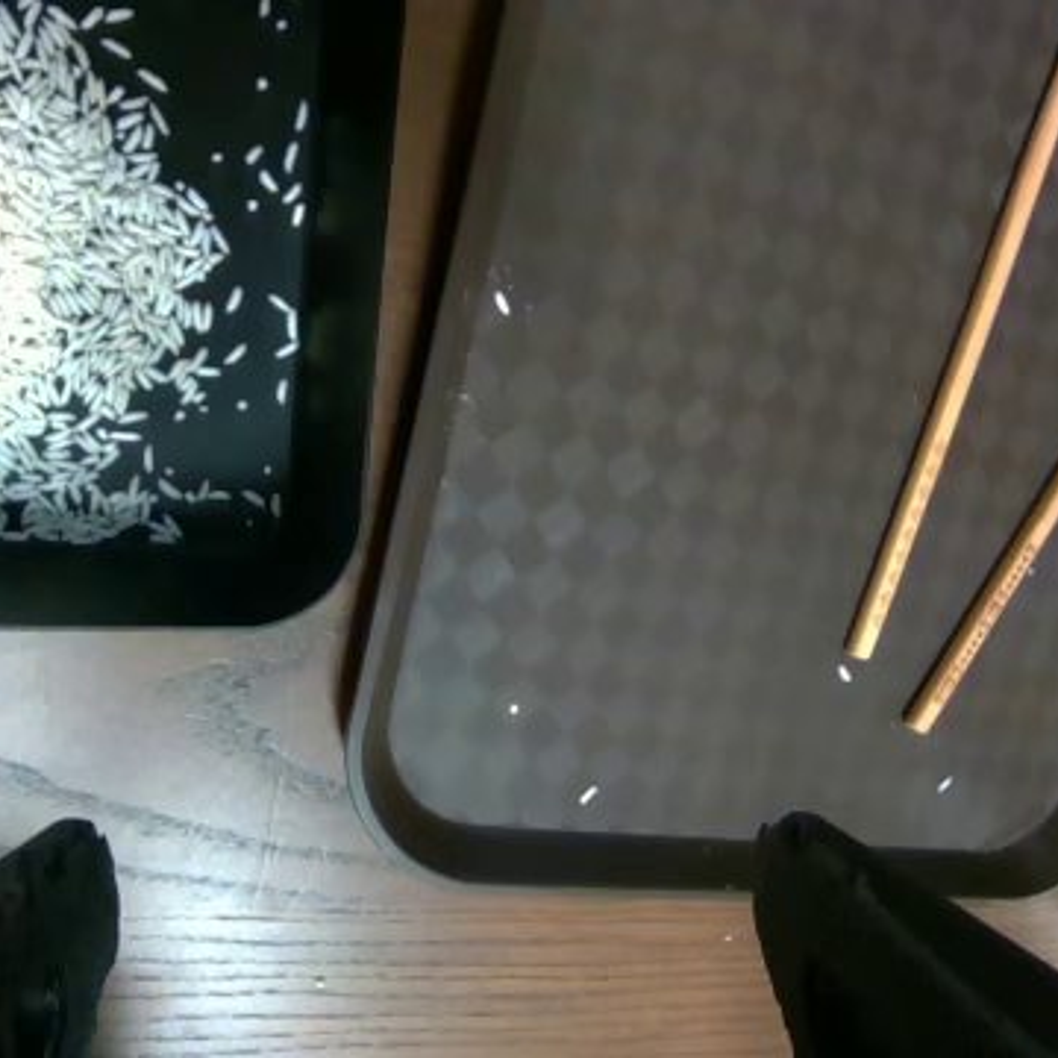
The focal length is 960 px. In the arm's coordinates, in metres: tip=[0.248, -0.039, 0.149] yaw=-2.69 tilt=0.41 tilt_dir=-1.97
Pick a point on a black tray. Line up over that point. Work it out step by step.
Black tray: pixel (254, 568)
Where the gripper would land: (238, 566)
Error right in the picture ≈ 0.004 m
Error up in the picture ≈ -0.002 m
Picture right, in the arm's axes = (cos(yaw), sin(yaw)) = (cos(-2.69), sin(-2.69)) = (-0.900, -0.436)
Picture up, in the arm's axes = (-sin(yaw), cos(yaw)) = (0.436, -0.900)
Move = error right · picture right + error up · picture up = 0.004 · (-0.900, -0.436) + (-0.002) · (0.436, -0.900) = (-0.004, 0.000) m
Target = tip + move = (0.248, -0.039) + (-0.004, 0.000) = (0.244, -0.039) m
Length of the move = √((-0.004)² + 0.000²) = 0.004 m
Lined up before moving (within 0.02 m)? 0.004 < 0.02, so yes
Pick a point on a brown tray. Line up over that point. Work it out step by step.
Brown tray: pixel (745, 166)
Where the gripper would land: (238, 566)
Error right in the picture ≈ 0.139 m
Error up in the picture ≈ 0.101 m
Picture right, in the arm's axes = (cos(yaw), sin(yaw)) = (cos(-2.69), sin(-2.69)) = (-0.900, -0.436)
Picture up, in the arm's axes = (-sin(yaw), cos(yaw)) = (0.436, -0.900)
Move = error right · picture right + error up · picture up = 0.139 · (-0.900, -0.436) + 0.101 · (0.436, -0.900) = (-0.081, -0.152) m
Target = tip + move = (0.248, -0.039) + (-0.081, -0.152) = (0.167, -0.191) m
Length of the move = √((-0.081)² + (-0.152)²) = 0.172 m
Lined up before moving (within 0.02 m)? 0.172 ≥ 0.02, so no
